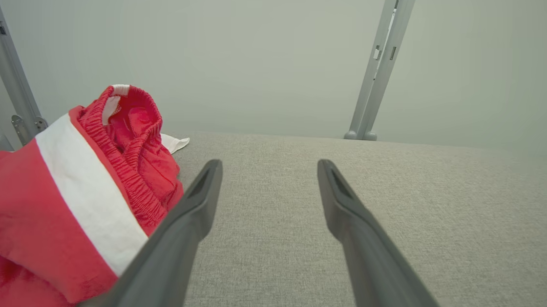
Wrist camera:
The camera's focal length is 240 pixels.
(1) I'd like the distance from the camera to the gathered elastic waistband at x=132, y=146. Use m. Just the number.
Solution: 0.211
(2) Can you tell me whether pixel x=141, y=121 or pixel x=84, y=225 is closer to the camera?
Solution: pixel x=84, y=225
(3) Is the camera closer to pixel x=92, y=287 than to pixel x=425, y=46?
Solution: Yes
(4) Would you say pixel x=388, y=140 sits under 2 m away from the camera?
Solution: Yes
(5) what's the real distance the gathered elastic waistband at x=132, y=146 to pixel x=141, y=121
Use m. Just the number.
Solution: 0.054
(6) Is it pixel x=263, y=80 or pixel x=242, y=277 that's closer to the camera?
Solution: pixel x=242, y=277
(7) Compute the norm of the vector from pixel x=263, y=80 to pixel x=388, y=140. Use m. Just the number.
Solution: 0.464
